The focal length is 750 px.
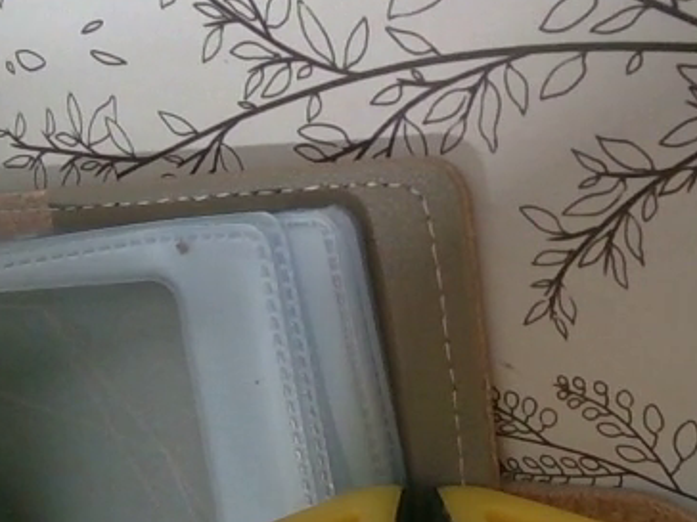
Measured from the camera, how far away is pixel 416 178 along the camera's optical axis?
8.3 cm

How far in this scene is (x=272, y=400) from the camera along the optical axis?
9.3cm

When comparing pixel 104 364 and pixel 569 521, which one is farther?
pixel 104 364

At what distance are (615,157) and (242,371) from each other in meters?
0.05

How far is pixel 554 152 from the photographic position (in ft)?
0.25

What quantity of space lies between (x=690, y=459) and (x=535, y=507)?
1.8 centimetres

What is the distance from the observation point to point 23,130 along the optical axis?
111 mm

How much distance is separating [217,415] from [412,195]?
0.127 feet

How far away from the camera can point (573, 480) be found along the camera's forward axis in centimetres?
8.7

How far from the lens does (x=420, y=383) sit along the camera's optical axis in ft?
0.29

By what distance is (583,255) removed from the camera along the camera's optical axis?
7.9 centimetres

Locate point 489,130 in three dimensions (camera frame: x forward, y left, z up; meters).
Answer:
(0.079, -0.015, 0.014)

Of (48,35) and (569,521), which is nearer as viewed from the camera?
(569,521)

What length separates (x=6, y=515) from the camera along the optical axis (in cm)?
11.4

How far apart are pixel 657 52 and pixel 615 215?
1.7 centimetres

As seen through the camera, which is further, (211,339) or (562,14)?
(211,339)

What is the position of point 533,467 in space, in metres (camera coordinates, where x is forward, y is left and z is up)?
(0.089, -0.022, -0.025)

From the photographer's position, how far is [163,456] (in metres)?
0.10

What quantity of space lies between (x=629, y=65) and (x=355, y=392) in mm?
47

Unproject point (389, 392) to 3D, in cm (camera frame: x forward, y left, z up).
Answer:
(8.9, -0.5, -1.6)

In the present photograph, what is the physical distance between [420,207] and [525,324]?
18 millimetres
